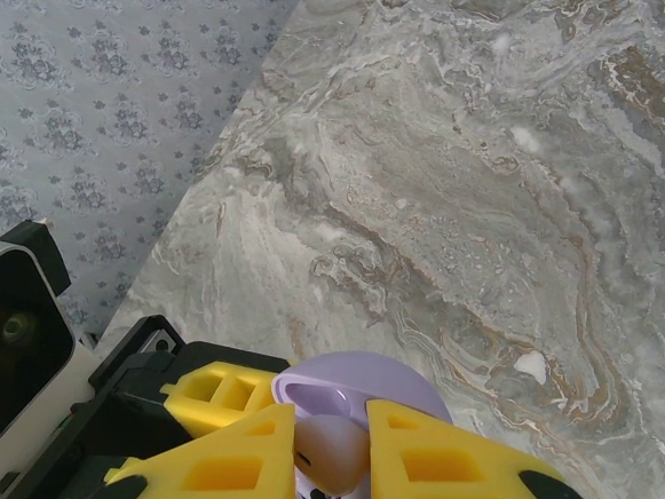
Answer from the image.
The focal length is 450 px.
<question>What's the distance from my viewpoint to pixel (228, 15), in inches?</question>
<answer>26.1 inches.</answer>
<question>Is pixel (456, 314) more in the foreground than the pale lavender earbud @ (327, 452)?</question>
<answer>No.</answer>
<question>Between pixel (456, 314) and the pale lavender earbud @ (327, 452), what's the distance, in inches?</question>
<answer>10.6 inches.</answer>
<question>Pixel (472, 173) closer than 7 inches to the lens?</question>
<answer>No.</answer>
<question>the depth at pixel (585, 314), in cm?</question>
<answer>28.8 centimeters.</answer>
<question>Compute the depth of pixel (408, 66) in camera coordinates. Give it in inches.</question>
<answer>18.7 inches.</answer>
